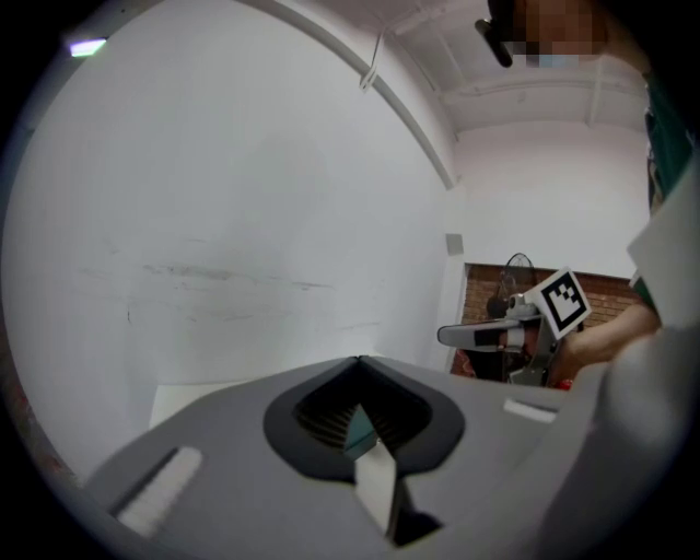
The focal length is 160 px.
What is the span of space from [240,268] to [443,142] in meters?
1.776

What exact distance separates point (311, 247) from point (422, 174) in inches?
38.36

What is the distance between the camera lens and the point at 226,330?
0.332m

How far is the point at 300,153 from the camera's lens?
1.308 ft

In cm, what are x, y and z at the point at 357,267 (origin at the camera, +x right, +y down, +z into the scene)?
(2.1, -4.5, 61.2)

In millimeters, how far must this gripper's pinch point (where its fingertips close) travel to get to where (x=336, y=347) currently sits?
519

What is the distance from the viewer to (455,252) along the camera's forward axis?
4.515ft

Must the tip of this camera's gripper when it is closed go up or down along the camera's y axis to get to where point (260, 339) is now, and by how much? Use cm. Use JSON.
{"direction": "down", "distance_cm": 10.7}

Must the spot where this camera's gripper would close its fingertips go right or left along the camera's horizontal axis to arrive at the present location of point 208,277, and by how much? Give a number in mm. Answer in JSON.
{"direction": "left", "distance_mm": 323}

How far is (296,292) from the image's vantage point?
1.499 feet

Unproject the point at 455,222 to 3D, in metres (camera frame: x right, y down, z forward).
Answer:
(0.921, -0.506, 1.281)

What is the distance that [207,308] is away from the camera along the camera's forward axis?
29.9cm

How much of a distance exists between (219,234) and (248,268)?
0.104m

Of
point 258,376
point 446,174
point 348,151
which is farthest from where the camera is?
point 446,174

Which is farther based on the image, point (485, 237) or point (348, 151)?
point (485, 237)

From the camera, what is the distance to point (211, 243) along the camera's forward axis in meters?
0.294

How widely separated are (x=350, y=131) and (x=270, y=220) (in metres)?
0.479

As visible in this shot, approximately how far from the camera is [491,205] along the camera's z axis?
1183 mm

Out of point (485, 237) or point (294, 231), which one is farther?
point (485, 237)

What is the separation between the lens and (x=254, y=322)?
38.0 cm

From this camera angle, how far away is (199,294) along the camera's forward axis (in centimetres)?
28.6

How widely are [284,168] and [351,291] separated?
0.450 m

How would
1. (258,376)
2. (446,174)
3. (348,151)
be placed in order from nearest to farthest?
(258,376), (348,151), (446,174)

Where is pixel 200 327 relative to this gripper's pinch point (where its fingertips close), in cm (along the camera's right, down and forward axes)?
(-34.9, 5.5, 17.9)

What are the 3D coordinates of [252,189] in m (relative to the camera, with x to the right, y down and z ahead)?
(-0.240, -0.217, 0.335)

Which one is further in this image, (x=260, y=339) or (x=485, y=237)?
(x=485, y=237)

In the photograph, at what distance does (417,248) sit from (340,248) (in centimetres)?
59.8
